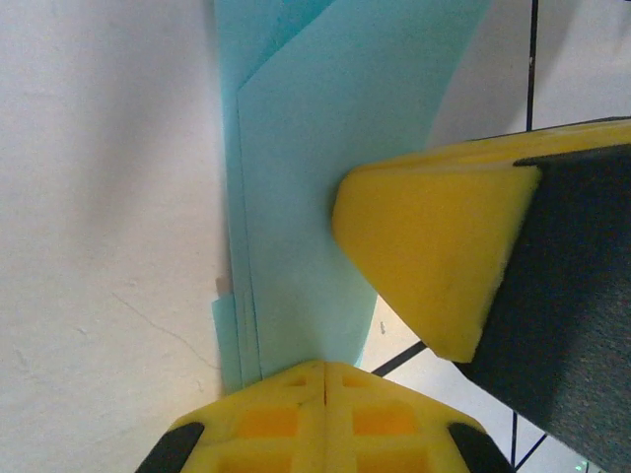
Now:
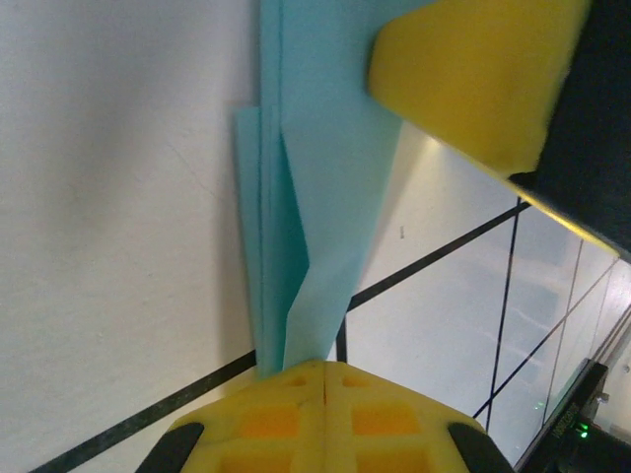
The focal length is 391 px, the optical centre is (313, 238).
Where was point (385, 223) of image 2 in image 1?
[362, 322]
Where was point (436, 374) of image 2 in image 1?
hidden
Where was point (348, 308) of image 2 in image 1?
hidden
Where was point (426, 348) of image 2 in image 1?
hidden
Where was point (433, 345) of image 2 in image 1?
hidden
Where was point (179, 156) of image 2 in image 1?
[127, 304]
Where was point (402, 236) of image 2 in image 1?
[383, 331]
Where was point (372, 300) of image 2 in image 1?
hidden
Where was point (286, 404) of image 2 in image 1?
on the gripper
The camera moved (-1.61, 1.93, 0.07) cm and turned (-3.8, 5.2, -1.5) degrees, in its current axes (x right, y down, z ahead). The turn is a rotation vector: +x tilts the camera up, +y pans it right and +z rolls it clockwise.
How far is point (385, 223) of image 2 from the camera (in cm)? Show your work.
Match in image 1: (362, 322)
Lens distortion: small
With the camera's turn undone = (362, 322) rotated by (3.8, -5.2, 1.5) degrees = (324, 295)
Shift in y = 295 - 223 = 72 px
Pixels from centre = 295 - 238 = 57 px
Depth = (focal length × move down - pixels from centre × move ahead) / shift = (391 × 1.93 - 57 × 0.07) / 72 = (754.63 - 3.99) / 72 = 750.64 / 72 = 10.4 cm
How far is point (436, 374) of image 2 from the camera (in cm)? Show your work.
Match in image 1: hidden, so can't triangulate
Depth by eye ≈ 14.6 cm
